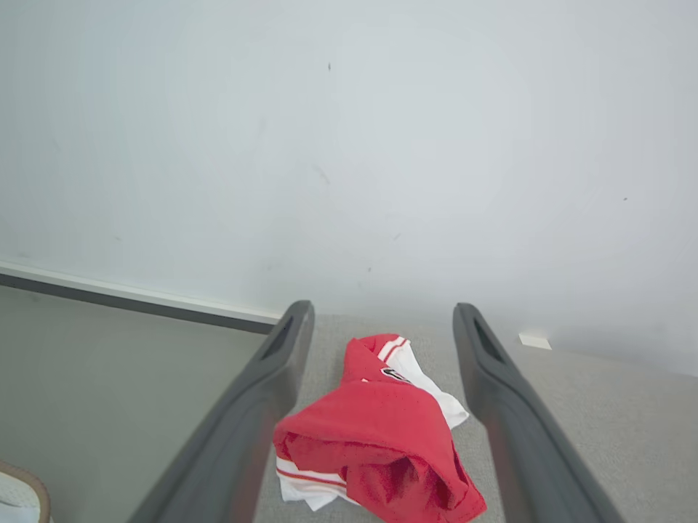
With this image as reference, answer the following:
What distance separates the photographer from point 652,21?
40.9 centimetres

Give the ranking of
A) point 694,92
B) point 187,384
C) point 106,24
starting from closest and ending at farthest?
point 694,92
point 106,24
point 187,384

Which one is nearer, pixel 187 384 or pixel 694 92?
pixel 694 92

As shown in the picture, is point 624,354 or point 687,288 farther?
point 624,354

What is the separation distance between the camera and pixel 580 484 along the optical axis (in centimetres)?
5.3

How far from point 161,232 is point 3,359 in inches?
16.12

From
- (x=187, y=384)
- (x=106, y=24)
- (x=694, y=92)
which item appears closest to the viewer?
(x=694, y=92)

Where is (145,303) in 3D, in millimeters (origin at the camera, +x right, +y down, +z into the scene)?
(-429, 90, 786)

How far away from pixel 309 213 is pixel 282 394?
0.575 meters

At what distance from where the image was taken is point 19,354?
74.5 cm

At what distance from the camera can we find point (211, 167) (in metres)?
0.624

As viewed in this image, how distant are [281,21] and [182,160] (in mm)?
272

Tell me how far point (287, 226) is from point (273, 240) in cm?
4.2

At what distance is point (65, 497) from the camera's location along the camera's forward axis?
0.519 meters

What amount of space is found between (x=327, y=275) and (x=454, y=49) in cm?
43.1

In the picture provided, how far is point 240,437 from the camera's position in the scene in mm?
66

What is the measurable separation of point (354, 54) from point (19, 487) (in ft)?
2.390

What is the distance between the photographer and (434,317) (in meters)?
0.728

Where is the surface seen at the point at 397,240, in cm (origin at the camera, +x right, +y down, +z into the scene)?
(8.6, -3.7, 64.5)

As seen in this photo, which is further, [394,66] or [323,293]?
[323,293]

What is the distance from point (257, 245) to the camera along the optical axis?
2.294 ft

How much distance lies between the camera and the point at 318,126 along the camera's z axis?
559mm

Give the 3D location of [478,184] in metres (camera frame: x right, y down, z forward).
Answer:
(0.206, -0.124, 0.564)
